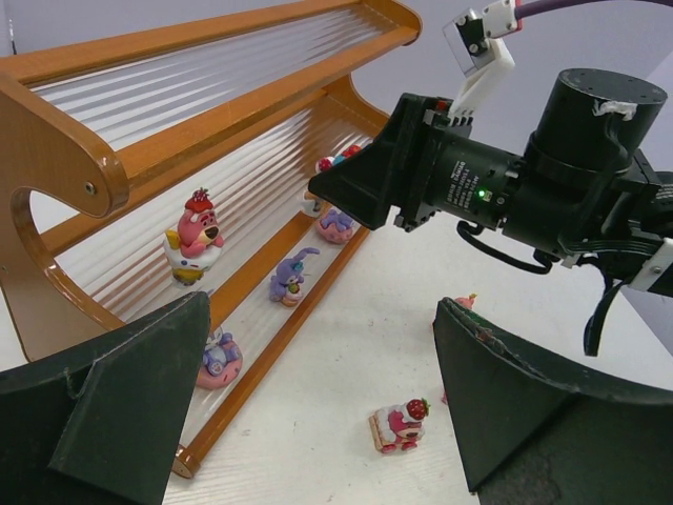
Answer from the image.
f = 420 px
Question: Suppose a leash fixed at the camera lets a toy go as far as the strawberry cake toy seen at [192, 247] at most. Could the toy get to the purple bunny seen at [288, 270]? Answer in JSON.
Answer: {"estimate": "no"}

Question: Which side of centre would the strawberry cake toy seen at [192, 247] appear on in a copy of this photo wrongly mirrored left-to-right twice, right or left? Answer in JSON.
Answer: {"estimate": "left"}

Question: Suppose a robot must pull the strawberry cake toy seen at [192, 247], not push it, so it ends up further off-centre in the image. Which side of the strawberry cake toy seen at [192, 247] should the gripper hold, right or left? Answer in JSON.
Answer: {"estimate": "left"}

